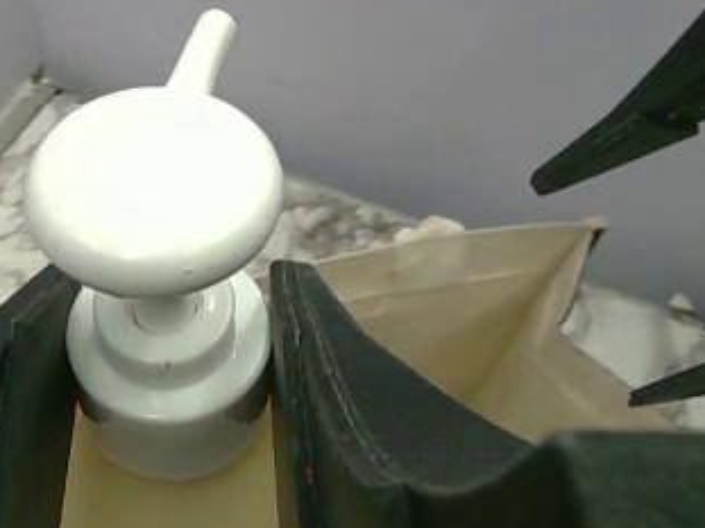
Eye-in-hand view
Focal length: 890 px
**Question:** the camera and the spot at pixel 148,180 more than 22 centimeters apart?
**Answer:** No

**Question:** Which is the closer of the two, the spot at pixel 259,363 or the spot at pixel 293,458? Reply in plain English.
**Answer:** Of the spot at pixel 293,458 and the spot at pixel 259,363, the one nearer the lens is the spot at pixel 293,458.

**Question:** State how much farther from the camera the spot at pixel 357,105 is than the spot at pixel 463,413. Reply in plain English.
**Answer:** Measured from the camera, the spot at pixel 357,105 sits behind the spot at pixel 463,413 by 73.5 centimeters.

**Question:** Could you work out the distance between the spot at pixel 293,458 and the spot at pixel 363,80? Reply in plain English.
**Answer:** The segment joining the spot at pixel 293,458 and the spot at pixel 363,80 has a length of 72.4 centimeters.

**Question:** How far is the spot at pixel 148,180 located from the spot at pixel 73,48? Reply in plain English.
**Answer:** The spot at pixel 148,180 and the spot at pixel 73,48 sit about 85.8 centimeters from each other.

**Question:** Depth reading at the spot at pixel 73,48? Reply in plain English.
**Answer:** The distance from the camera to the spot at pixel 73,48 is 88.6 centimeters.

